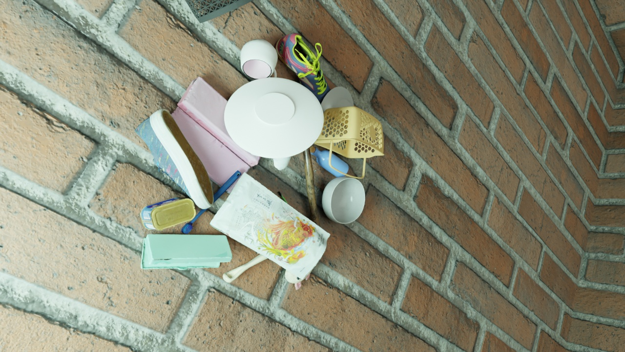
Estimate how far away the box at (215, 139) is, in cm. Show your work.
Endpoints: (191, 82), (246, 171)
True size ≈ 24.2 cm
Size in pixels = √((246 - 191)² + (171 - 82)²) = 105 px
Focal length ≈ 450 px
Distance from the camera = focal length · true size / size in pixels = 450 · 24.2 / 105 = 103.7 cm
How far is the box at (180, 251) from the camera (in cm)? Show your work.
Endpoints: (142, 252), (231, 252)
True size ≈ 19.8 cm
Size in pixels = 231 - 142 = 89 px
Distance from the camera = focal length · true size / size in pixels = 450 · 19.8 / 89 = 100.1 cm
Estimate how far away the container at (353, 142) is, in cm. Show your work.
Endpoints: (349, 106), (349, 177)
True size ≈ 19.0 cm
Size in pixels = 177 - 106 = 71 px
Distance from the camera = focal length · true size / size in pixels = 450 · 19.0 / 71 = 120.4 cm
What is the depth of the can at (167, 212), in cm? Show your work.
Endpoints: (141, 221), (195, 206)
True size ≈ 11.8 cm
Size in pixels = √((195 - 141)² + (221 - 206)²) = 56 px
Distance from the camera = focal length · true size / size in pixels = 450 · 11.8 / 56 = 94.8 cm
